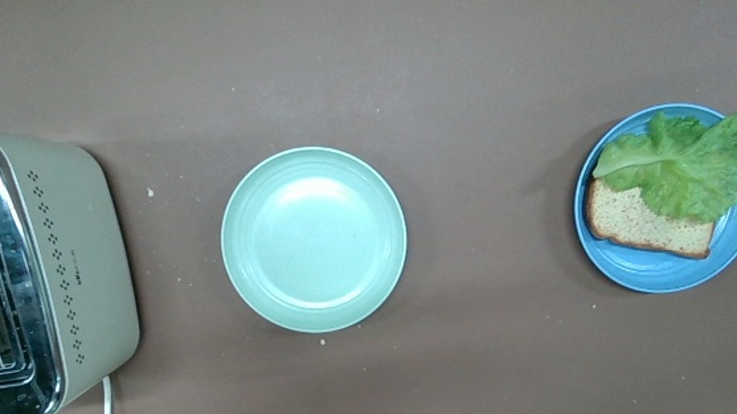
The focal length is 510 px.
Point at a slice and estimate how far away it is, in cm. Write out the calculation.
Location: (621, 217)
Opposite edges: (587, 206), (711, 236)
Apparent size = sqrt((711 - 587)^2 + (236 - 206)^2) = 128 px
Real size: about 14.0 cm
Depth = focal length * real size / apparent size = 510 * 14.0 / 128 = 55.8 cm
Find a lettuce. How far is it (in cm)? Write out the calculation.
Location: (691, 168)
Opposite edges: (673, 217), (674, 117)
Apparent size = sqrt((674 - 673)^2 + (217 - 117)^2) = 100 px
Real size: about 10.3 cm
Depth = focal length * real size / apparent size = 510 * 10.3 / 100 = 52.5 cm
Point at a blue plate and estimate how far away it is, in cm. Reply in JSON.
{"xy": [655, 273], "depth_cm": 56.2}
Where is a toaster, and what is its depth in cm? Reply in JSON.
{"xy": [20, 240], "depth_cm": 39.2}
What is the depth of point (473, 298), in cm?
58.0
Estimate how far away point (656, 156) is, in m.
0.522
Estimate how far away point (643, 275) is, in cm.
56.1
